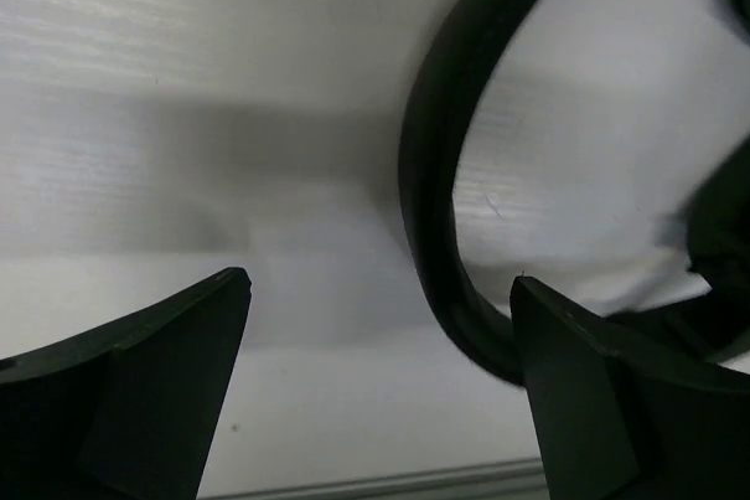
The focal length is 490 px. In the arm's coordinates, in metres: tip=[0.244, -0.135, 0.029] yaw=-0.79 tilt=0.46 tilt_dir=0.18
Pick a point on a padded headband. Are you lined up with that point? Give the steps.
Padded headband: at (472, 40)
Going straight down, the gripper lands at: (361, 244)
Offset right in the picture ~ 0.029 m
Offset up in the picture ~ 0.069 m
Picture right, in the arm's axes = (cos(yaw), sin(yaw)) = (cos(-0.79), sin(-0.79)) = (0.704, -0.710)
Picture up, in the arm's axes = (-sin(yaw), cos(yaw)) = (0.710, 0.704)
Move = offset right * picture right + offset up * picture up = 0.029 * (0.704, -0.710) + 0.069 * (0.710, 0.704) = (0.069, 0.028) m
New position = tip + move = (0.244, -0.135) + (0.069, 0.028) = (0.313, -0.107) m
Distance to move = sqrt(0.069**2 + 0.028**2) = 0.074 m
Lined up (within 0.02 m)? 0.074 >= 0.02, so no
